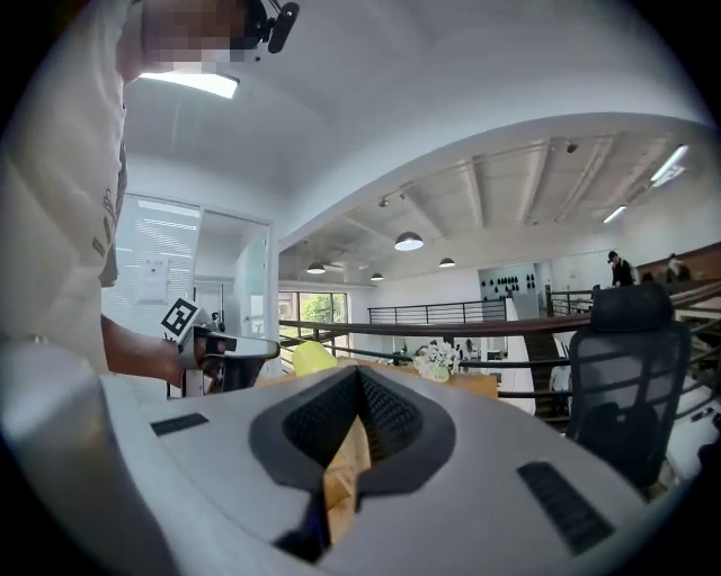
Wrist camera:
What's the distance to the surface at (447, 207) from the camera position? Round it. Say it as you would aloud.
Four hundred twenty-seven centimetres.
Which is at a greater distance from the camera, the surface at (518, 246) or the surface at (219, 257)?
The surface at (518, 246).
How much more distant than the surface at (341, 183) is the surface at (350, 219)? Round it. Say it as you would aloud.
Two hundred seventy-eight centimetres.
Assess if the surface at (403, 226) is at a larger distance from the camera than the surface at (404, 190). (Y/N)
Y.
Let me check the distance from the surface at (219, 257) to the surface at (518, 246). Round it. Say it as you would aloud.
Seven hundred ninety-two centimetres.
